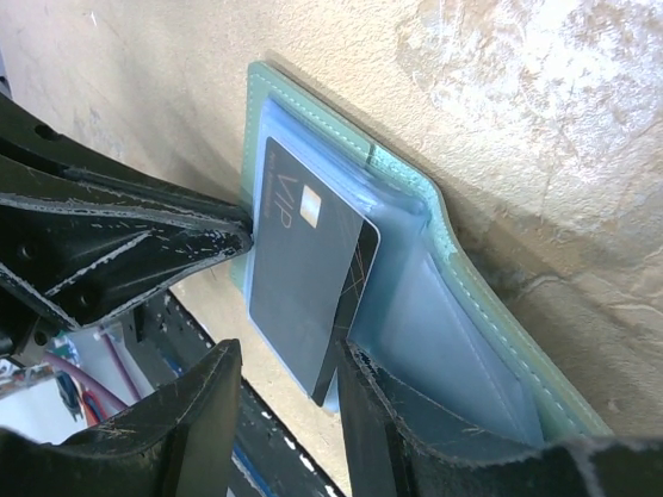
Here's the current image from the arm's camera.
How far is the black credit card marked VIP seen at (x=311, y=280) from the end effector fingertips? Use centimetres.
2.3 centimetres.

